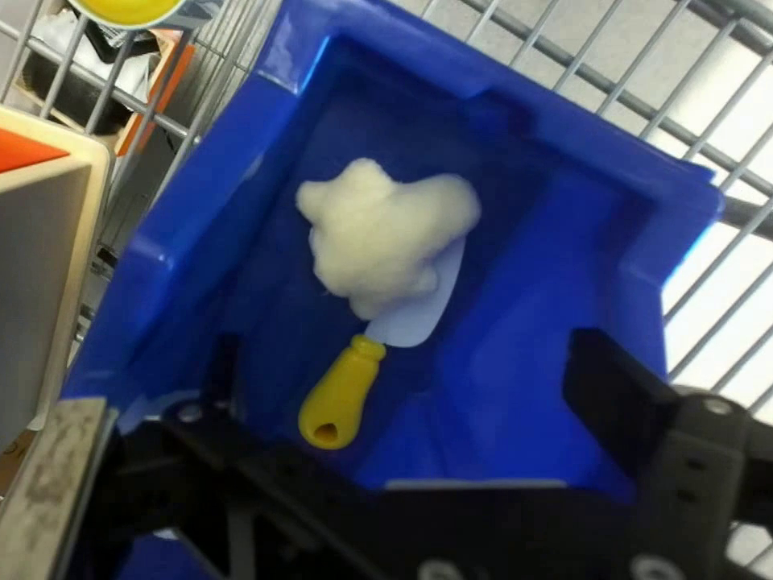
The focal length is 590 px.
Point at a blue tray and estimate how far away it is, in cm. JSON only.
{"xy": [364, 87], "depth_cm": 21.1}
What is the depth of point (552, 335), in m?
0.211
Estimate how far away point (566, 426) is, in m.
0.189
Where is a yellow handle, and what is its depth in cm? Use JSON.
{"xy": [332, 408], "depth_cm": 25.2}
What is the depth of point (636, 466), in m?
0.131
